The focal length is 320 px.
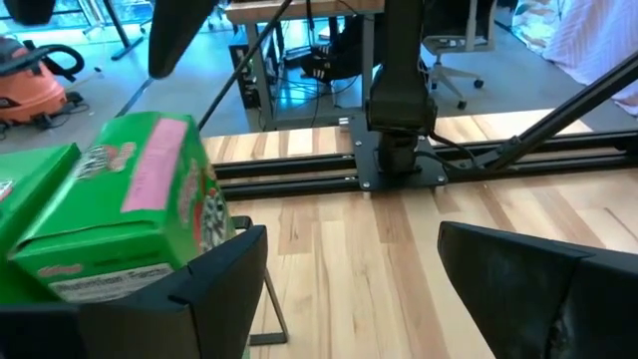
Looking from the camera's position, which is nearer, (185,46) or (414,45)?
(185,46)

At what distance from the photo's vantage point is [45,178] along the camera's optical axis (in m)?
0.116

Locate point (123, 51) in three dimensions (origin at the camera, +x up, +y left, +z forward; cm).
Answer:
(143.7, 218.1, 349.5)

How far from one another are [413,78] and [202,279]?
0.369 metres

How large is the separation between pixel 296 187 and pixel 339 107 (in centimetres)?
167.0

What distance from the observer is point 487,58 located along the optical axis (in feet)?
9.208

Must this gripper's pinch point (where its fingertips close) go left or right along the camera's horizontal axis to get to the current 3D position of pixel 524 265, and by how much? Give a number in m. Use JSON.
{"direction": "right", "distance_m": 0.033}

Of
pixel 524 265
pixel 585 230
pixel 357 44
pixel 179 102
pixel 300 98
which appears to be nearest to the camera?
pixel 524 265

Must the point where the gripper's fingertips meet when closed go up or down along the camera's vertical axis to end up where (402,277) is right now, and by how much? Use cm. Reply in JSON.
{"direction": "down", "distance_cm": 9.1}

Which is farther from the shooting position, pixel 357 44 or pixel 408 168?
pixel 357 44

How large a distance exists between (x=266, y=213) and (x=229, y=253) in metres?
0.399

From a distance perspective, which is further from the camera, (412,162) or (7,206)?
(412,162)

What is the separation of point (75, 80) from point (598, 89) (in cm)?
389.9

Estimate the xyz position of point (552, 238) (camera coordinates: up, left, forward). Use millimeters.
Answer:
(-70, -286, 396)

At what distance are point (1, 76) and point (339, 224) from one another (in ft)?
9.828

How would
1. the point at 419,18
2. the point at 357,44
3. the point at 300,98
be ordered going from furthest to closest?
the point at 300,98 → the point at 357,44 → the point at 419,18

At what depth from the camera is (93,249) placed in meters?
0.095

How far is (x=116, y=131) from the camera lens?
0.128 meters

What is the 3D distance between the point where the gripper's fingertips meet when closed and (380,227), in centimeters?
33.6

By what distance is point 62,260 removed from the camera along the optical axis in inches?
3.72

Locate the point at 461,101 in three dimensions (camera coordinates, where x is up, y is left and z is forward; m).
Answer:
(0.542, -0.923, 2.138)

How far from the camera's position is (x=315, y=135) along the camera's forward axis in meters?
0.616

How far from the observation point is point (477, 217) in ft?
1.418

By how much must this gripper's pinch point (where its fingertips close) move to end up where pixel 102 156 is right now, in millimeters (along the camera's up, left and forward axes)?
(29, 90, 7)

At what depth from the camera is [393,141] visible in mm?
447

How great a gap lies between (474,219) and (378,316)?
19.2cm

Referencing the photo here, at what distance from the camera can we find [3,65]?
2244 millimetres
